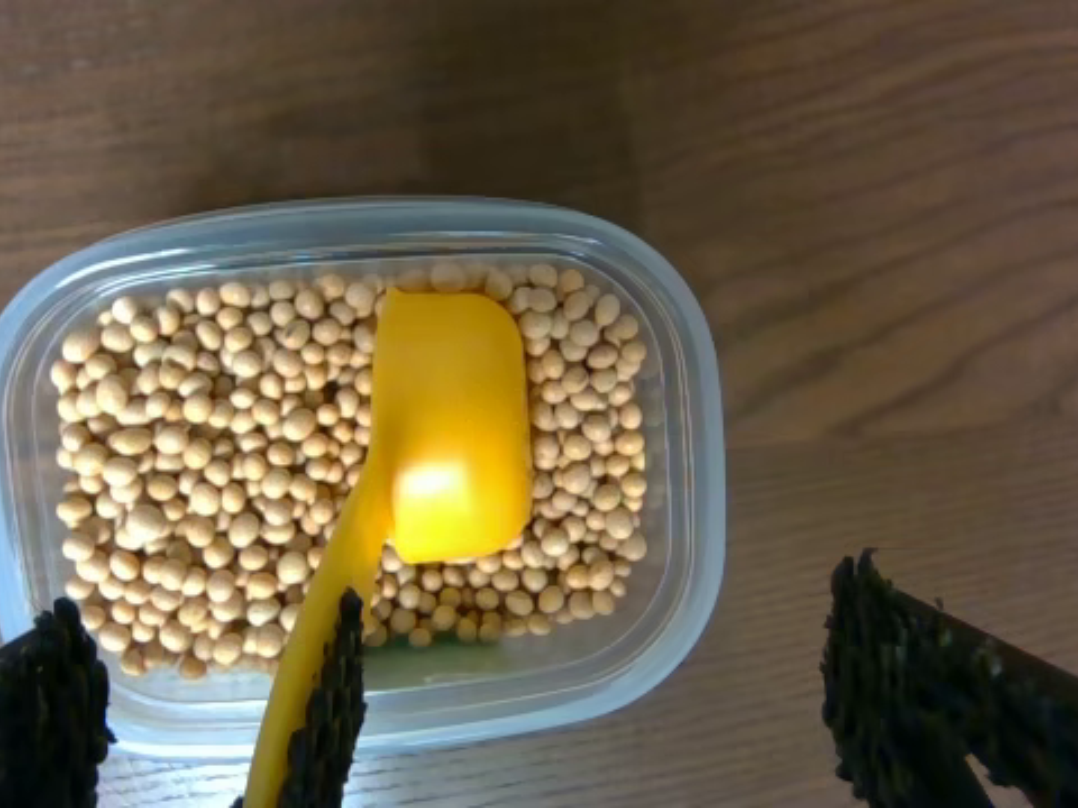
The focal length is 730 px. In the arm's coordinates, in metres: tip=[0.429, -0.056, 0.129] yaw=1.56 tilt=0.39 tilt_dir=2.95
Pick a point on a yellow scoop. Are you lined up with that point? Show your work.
Yellow scoop: at (441, 490)
Spot straight below the gripper: (422, 550)
Gap right in the image ~ 0.003 m
Gap up in the image ~ 0.014 m
Image right, in the arm's axes = (cos(yaw), sin(yaw)) = (cos(1.56), sin(1.56)) = (0.011, 1.000)
Image up, in the arm's axes = (-sin(yaw), cos(yaw)) = (-1.000, 0.011)
Move = gap right * image right + gap up * image up = 0.003 * (0.011, 1.000) + 0.014 * (-1.000, 0.011) = (-0.014, 0.003) m
New position = tip + move = (0.429, -0.056) + (-0.014, 0.003) = (0.415, -0.053) m
Distance to move = sqrt((-0.014)**2 + 0.003**2) = 0.014 m
Lined up (within 0.02 m)? 0.014 < 0.02, so yes
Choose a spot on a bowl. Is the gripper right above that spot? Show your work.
Bowl: at (457, 694)
Spot straight below the gripper: (422, 550)
Gap right in the image ~ 0.007 m
Gap up in the image ~ -0.034 m
Image right, in the arm's axes = (cos(yaw), sin(yaw)) = (cos(1.56), sin(1.56)) = (0.011, 1.000)
Image up, in the arm's axes = (-sin(yaw), cos(yaw)) = (-1.000, 0.011)
Move = gap right * image right + gap up * image up = 0.007 * (0.011, 1.000) + (-0.034) * (-1.000, 0.011) = (0.034, 0.007) m
New position = tip + move = (0.429, -0.056) + (0.034, 0.007) = (0.463, -0.049) m
Distance to move = sqrt(0.034**2 + 0.007**2) = 0.035 m
Lined up (within 0.02 m)? 0.035 >= 0.02, so no
